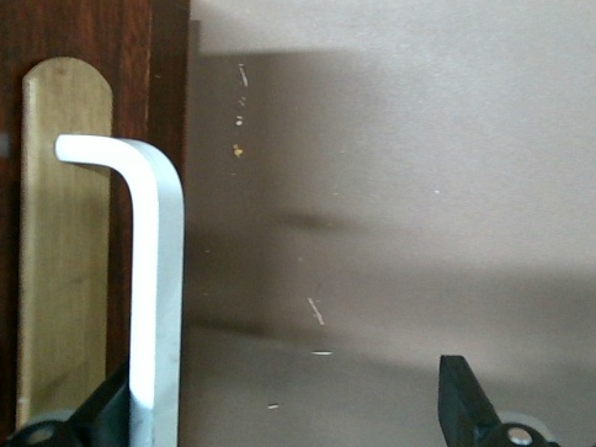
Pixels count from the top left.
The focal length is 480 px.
To aim at the brass-coloured plate at column 62, row 243, where should the TCP go, across and up or down, in inches?
Left 2.8 inches, up 1.8 inches.
Checking: how far is the brass-coloured plate at column 62, row 243 from my camera right now, in inches?
Roughly 5.6 inches.
which way to nudge the arm for the handle at column 154, row 302, left or right
Left.
